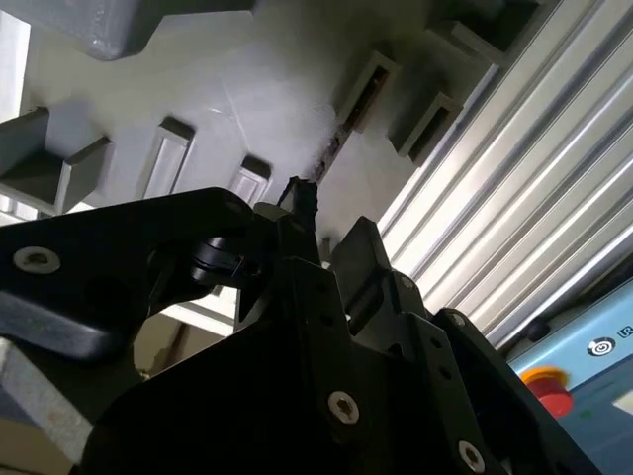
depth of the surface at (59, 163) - 0.221 metres.
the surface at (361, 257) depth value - 0.132 metres.
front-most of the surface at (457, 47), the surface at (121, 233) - The surface at (121, 233).
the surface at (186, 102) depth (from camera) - 0.206 metres.
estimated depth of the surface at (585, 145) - 0.225 metres.
